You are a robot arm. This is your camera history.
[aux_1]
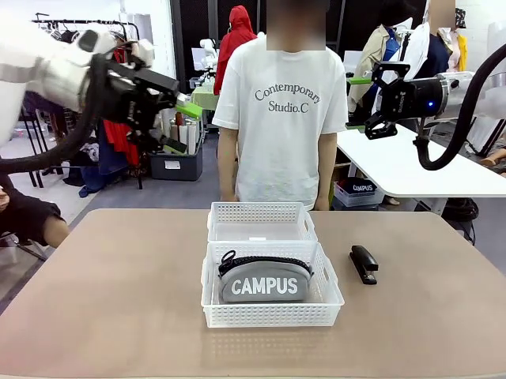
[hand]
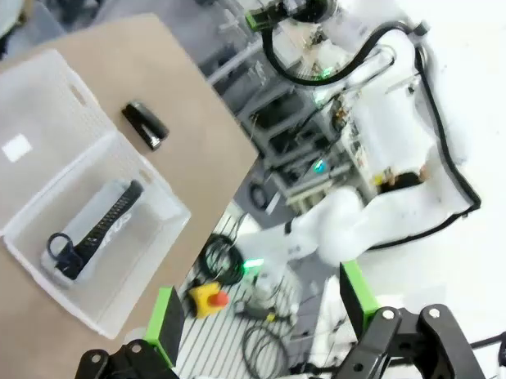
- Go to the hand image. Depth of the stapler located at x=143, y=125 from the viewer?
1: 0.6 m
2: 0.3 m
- 1
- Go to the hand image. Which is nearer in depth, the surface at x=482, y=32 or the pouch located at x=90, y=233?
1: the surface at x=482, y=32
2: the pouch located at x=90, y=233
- 2
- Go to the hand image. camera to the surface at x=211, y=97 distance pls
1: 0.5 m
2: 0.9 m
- 2
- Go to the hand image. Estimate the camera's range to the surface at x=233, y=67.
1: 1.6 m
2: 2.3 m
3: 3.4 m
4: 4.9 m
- 2
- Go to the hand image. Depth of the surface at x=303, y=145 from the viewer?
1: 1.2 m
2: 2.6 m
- 2
